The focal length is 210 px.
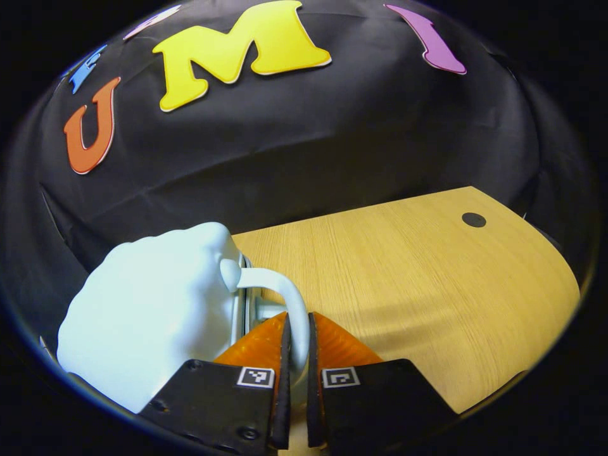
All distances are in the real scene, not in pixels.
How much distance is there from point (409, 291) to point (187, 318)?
10.03 inches

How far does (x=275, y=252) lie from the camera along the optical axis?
1.226 ft

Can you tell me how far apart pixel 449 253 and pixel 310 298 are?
0.237 m

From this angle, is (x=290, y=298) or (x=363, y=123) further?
(x=363, y=123)

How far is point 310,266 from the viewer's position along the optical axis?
322mm

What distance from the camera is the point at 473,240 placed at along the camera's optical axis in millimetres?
271

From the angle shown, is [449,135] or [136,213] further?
[136,213]

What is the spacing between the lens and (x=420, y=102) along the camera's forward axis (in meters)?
0.291

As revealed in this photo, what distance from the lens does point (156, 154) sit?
31.7 centimetres

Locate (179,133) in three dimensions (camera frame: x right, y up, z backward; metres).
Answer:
(-0.244, 0.213, -0.302)

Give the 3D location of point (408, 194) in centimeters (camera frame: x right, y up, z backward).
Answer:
(24.5, 9.0, -42.7)

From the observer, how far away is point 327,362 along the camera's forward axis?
0.077 metres

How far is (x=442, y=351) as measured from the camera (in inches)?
5.64

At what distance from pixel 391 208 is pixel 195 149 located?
1.414ft

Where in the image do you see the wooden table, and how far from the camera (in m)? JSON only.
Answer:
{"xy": [438, 278], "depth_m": 0.234}

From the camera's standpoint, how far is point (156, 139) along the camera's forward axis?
299 millimetres

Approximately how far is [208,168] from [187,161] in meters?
0.052

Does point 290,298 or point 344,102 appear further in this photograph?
point 344,102
